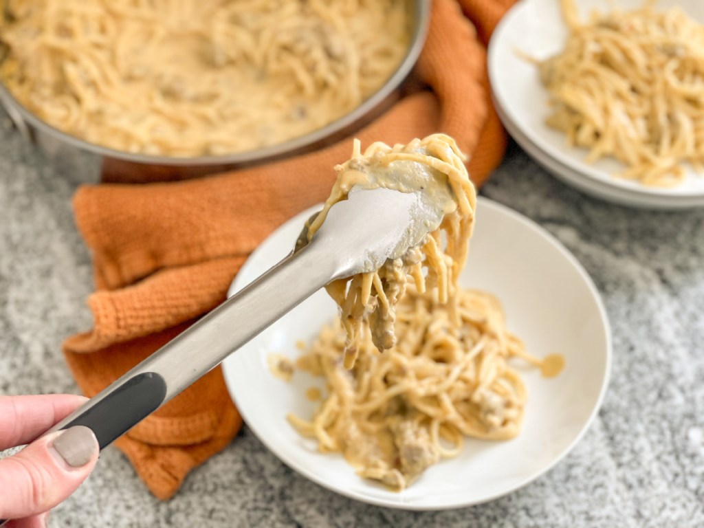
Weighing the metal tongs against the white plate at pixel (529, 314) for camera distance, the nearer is the metal tongs.
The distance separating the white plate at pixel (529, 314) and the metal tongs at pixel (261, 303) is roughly 276 mm.
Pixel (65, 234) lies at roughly 817 mm from the camera.
